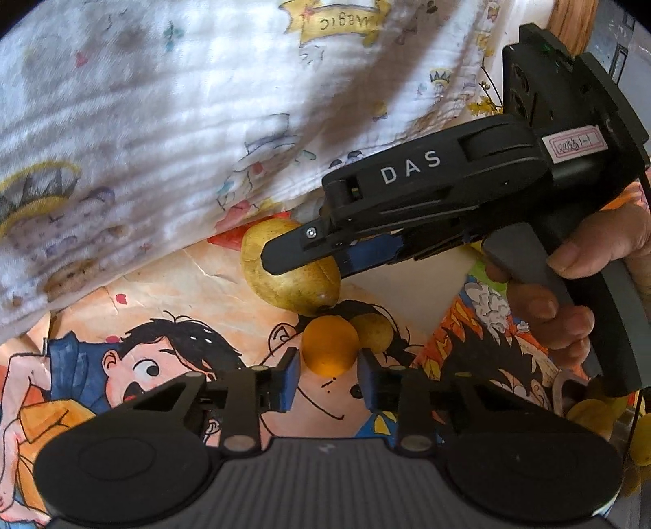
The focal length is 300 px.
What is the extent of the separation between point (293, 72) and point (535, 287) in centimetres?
14.1

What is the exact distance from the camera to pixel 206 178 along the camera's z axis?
117 mm

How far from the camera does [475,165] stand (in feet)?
0.26

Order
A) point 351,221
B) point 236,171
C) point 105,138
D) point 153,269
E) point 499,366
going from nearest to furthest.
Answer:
1. point 105,138
2. point 351,221
3. point 236,171
4. point 153,269
5. point 499,366

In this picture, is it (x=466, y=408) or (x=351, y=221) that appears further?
(x=351, y=221)

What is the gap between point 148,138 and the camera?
0.08 meters

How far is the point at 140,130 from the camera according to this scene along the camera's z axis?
0.07m

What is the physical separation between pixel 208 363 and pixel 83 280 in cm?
8.0

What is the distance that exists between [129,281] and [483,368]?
25.6 cm

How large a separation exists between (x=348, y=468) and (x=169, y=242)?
126 mm

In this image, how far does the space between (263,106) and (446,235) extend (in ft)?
0.40

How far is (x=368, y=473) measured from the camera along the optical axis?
5.1cm

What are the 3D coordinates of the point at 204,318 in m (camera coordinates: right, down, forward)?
(-0.074, 0.022, 0.169)

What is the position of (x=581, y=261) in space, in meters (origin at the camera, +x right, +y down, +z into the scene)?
(0.101, -0.008, 0.088)

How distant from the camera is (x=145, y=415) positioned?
6.4cm

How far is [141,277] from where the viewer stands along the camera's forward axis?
16.3cm

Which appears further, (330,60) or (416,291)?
(416,291)

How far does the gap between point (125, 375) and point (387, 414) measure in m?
0.14

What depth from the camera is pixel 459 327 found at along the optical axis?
23.2 cm

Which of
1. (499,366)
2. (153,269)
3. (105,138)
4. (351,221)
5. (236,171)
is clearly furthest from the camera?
(499,366)

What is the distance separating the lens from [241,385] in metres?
0.09

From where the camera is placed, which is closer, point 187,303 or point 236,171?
point 236,171

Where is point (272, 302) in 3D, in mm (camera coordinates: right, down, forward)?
(-34, 12, 184)
